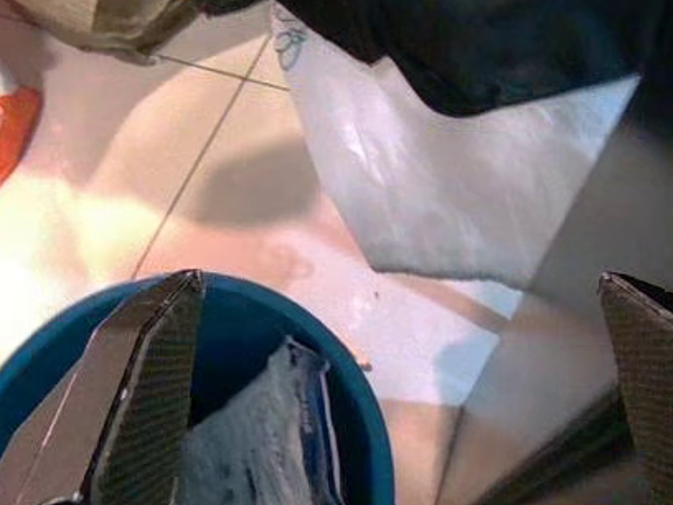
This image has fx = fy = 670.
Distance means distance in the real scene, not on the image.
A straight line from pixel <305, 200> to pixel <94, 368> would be eighty-one centimetres long.
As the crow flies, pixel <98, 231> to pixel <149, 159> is thirteen centimetres.
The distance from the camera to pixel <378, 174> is fifty-nine centimetres.
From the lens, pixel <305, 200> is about eighty-nine centimetres away.
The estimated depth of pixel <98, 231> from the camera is eighty-eight centimetres.
